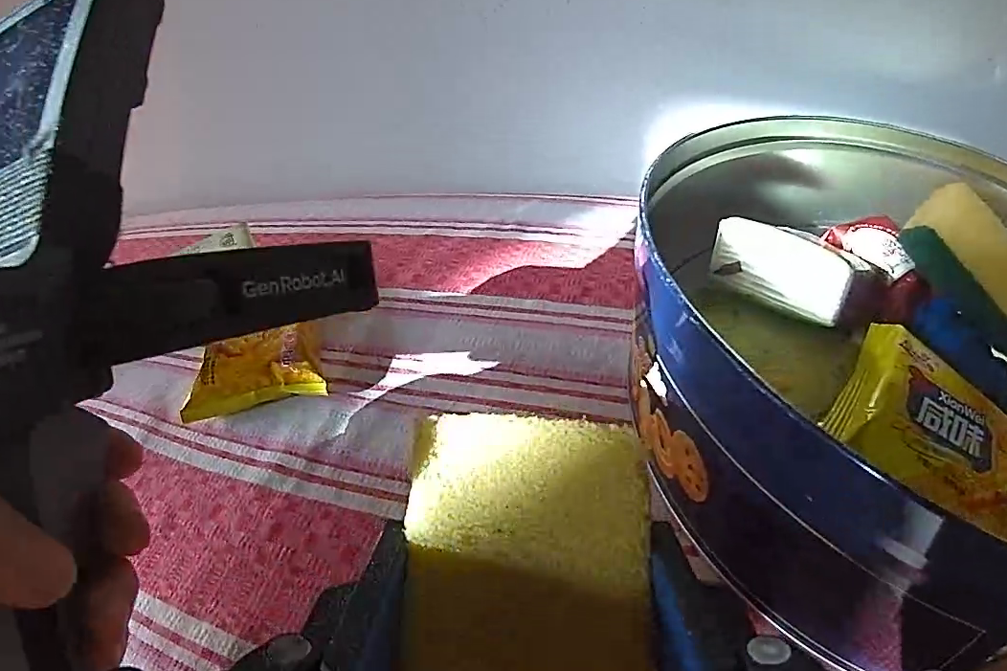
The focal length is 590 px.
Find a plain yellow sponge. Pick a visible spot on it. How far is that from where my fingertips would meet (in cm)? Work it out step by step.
Where the fingertips would meet: pixel (525, 544), depth ≈ 12.9 cm
Plain yellow sponge: pixel (527, 492), depth ≈ 10.7 cm
Forward = object depth - fingertip depth = 10.7 - 12.9 = -2.2 cm
Right of the fingertips ≈ 0.0 cm
Down from the fingertips ≈ -1.6 cm
Straight-line distance = √(forward² + right² + down²) = √((-2.2)² + 0.0² + (-1.6)²) = 2.7 cm
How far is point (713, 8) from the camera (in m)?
0.246
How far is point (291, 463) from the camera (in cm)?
18.9
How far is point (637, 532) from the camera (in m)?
0.105
